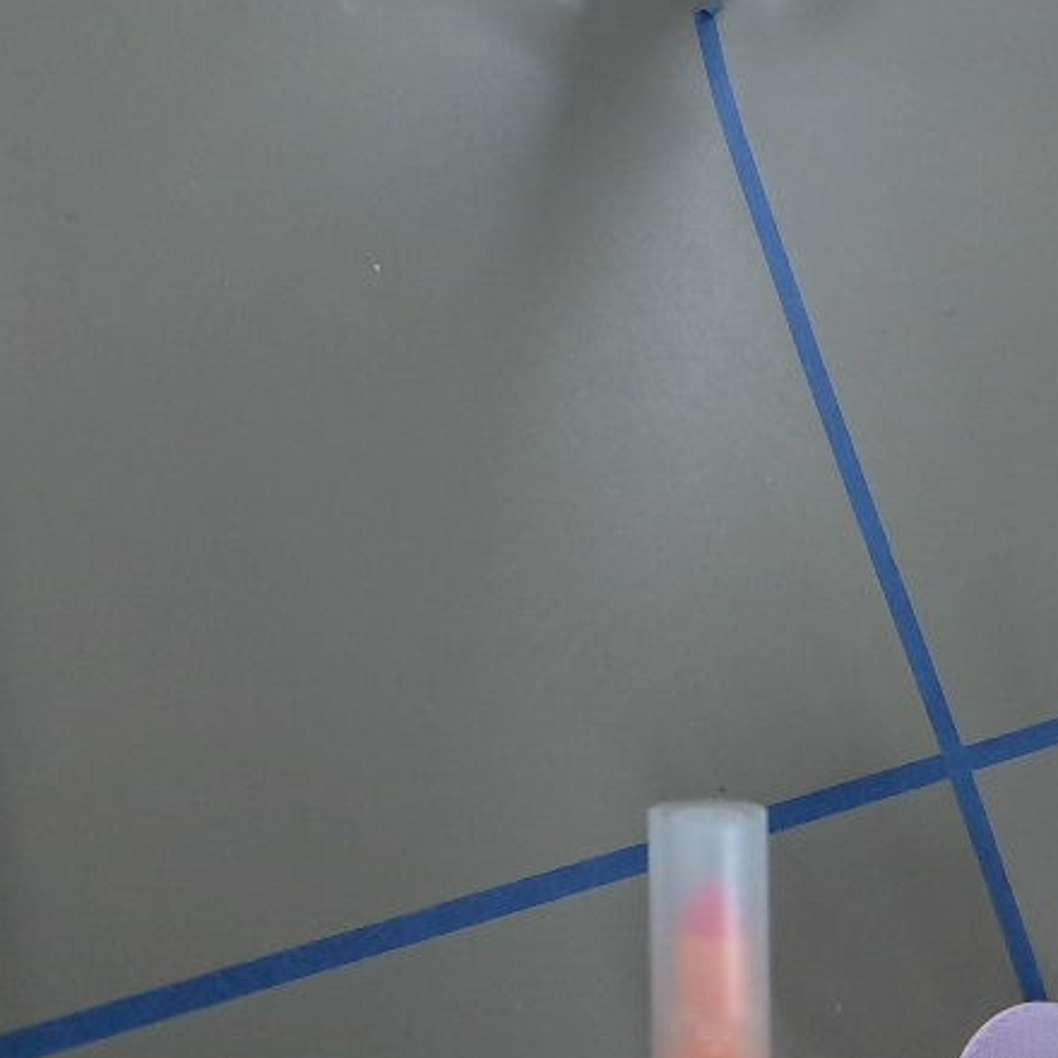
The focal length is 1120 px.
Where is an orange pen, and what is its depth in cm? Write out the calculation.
Position in the image: (705, 972)
Edge pixels: (651, 958), (769, 956)
Apparent span = sqrt((769 - 651)^2 + (958 - 956)^2) = 118 px
True span ≈ 1.9 cm
Distance = focal length * true span / apparent span = 1120 * 1.9 / 118 = 18.0 cm
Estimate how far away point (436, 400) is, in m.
0.436
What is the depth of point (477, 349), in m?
0.446
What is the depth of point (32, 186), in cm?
42.3
